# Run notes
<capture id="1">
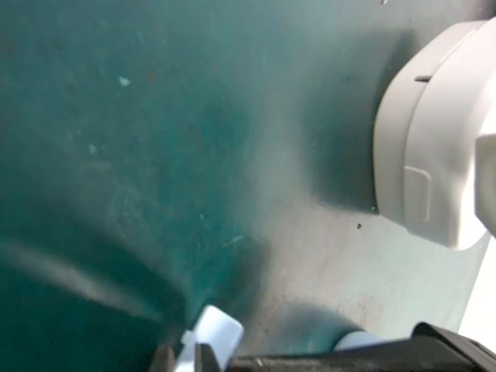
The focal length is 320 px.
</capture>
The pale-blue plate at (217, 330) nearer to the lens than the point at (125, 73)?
no

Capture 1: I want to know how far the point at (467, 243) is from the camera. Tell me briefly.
17.1 centimetres.

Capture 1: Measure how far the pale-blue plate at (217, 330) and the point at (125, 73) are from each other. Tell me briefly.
Roughly 7.3 centimetres.

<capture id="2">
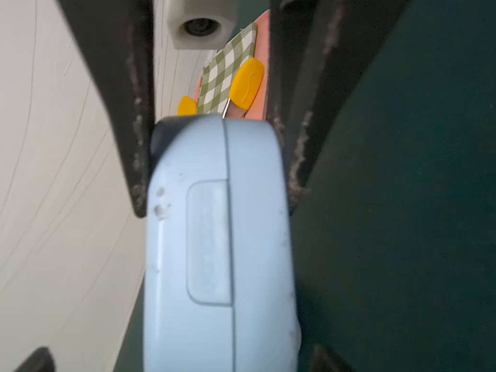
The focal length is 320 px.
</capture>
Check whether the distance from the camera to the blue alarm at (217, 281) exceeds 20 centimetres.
no

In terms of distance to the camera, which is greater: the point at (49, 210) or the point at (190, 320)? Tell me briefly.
The point at (49, 210) lies farther out.

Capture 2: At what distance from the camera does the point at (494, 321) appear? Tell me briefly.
Close to 20.4 centimetres.

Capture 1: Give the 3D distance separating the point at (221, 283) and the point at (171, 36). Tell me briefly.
Just about 6.7 centimetres.

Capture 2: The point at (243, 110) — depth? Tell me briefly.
It's about 46.0 centimetres away.

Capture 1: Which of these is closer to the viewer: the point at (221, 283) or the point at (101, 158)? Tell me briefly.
I'd say the point at (101, 158).

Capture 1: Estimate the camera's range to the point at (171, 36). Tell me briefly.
6.6 centimetres or so.

